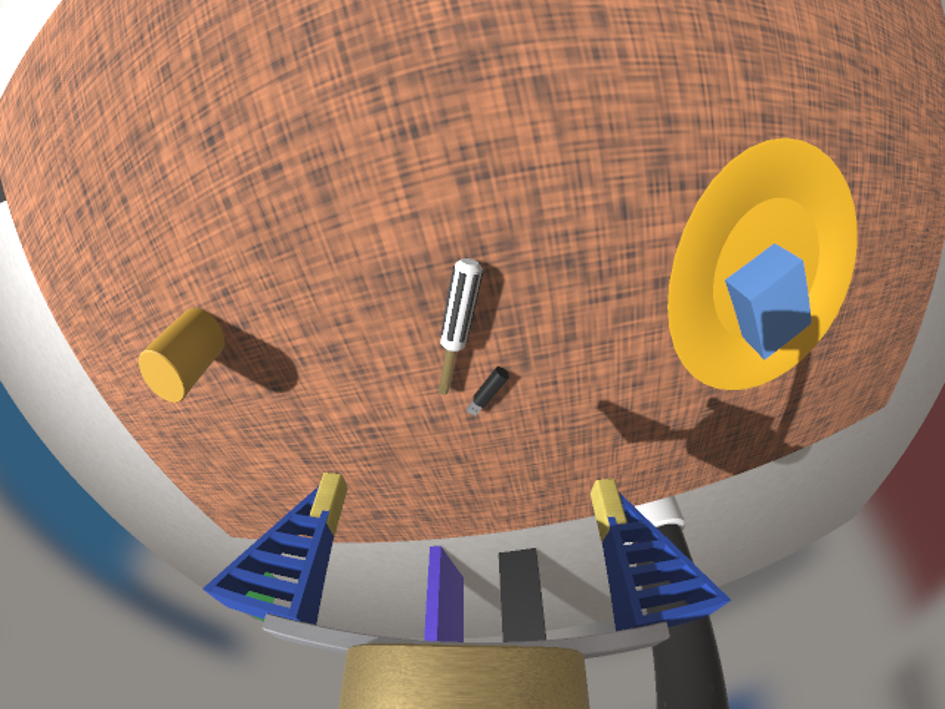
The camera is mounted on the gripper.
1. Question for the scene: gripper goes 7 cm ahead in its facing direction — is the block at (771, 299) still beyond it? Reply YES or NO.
YES
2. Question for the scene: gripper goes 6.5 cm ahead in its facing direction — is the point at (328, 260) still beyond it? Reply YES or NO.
YES
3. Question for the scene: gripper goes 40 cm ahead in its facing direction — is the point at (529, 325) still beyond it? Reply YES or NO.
NO
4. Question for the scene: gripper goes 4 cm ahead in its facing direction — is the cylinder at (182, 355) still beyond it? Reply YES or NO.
YES
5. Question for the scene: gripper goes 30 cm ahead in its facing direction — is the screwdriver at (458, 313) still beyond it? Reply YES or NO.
NO
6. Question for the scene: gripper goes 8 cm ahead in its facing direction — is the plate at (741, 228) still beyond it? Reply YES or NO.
YES
